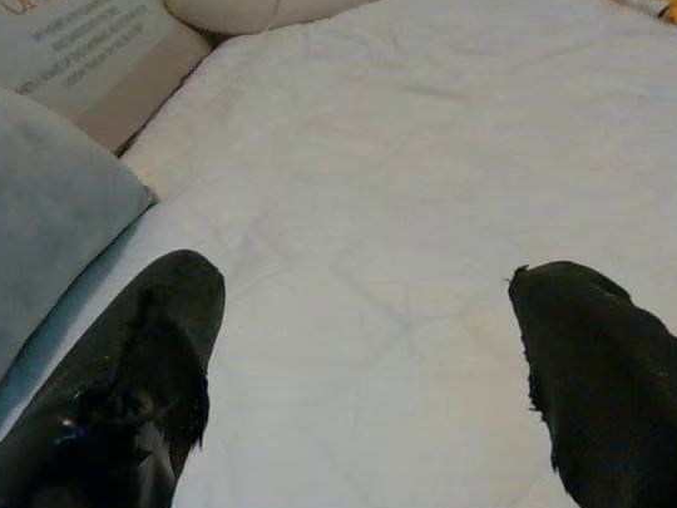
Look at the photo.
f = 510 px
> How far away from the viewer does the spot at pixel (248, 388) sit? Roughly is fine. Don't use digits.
thirty-two centimetres
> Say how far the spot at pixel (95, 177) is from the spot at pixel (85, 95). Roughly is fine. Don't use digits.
twenty-six centimetres
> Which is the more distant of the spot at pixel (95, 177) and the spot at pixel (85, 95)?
the spot at pixel (85, 95)
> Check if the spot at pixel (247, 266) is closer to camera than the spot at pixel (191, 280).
no
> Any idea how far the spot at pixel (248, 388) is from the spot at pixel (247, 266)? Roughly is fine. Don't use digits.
thirteen centimetres
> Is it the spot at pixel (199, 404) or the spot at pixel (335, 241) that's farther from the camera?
the spot at pixel (335, 241)
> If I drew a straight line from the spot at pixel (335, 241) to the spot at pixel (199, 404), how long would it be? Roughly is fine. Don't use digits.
thirty-four centimetres
